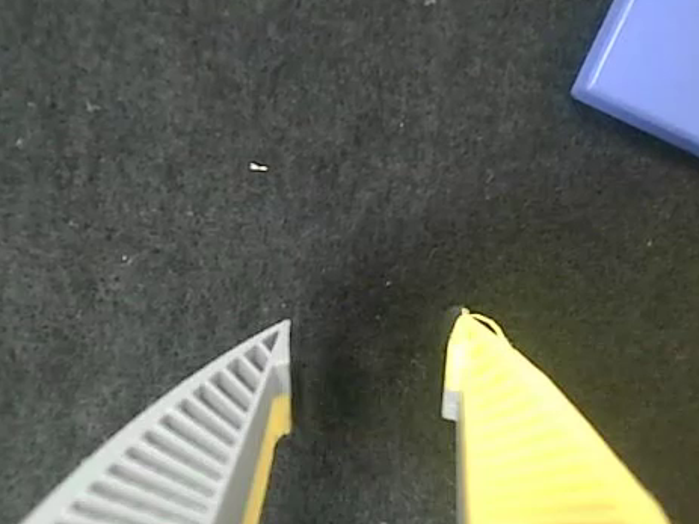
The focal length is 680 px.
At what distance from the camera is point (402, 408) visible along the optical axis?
0.456 feet

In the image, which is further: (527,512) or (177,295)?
(177,295)

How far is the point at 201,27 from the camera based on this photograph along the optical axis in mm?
129

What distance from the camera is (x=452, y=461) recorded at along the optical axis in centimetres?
14.0

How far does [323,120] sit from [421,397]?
0.058 meters

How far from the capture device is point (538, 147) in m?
0.134

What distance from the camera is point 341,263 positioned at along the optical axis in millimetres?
135

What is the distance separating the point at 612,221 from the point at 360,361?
57 mm

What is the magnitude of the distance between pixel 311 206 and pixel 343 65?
0.028 m

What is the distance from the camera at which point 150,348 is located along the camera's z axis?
136 millimetres

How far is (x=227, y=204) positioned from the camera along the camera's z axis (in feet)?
0.437

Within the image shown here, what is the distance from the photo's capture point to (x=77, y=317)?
0.135 meters

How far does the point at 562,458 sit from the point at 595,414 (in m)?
0.047

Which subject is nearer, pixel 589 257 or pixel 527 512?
pixel 527 512

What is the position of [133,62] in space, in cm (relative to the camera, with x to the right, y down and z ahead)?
(-4.1, -3.8, 13.0)

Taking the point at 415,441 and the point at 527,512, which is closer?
the point at 527,512

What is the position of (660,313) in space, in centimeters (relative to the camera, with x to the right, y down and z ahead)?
(6.1, 1.0, 13.8)

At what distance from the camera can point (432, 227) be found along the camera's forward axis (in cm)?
13.5

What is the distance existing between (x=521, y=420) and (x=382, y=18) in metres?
0.077

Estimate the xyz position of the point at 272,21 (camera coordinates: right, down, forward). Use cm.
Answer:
(-1.5, -4.6, 12.9)

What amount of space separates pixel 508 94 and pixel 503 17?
0.014 metres
